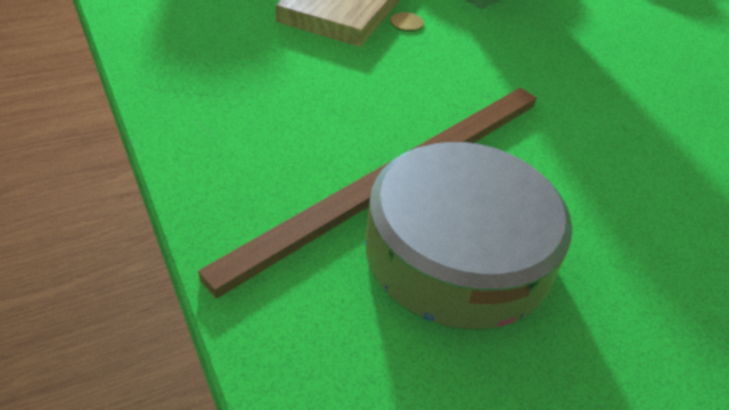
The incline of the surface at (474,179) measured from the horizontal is 0°.
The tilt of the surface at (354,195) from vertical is 90°.
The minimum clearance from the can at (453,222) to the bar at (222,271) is 6 mm.
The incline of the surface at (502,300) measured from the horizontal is 90°.
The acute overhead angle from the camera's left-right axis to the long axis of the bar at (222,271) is 43°.
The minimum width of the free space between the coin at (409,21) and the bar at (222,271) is 89 mm.
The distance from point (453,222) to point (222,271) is 97 mm.
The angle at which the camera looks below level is 45°.
